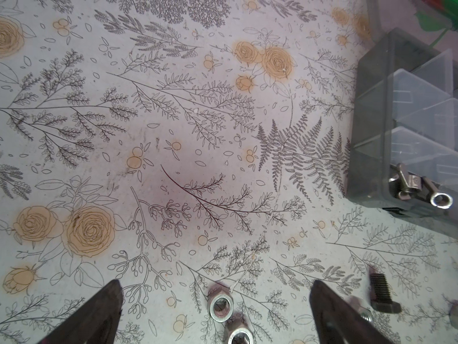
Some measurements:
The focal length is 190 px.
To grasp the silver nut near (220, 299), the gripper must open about 2.2 centimetres.
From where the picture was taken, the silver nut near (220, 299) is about 17.8 centimetres away.
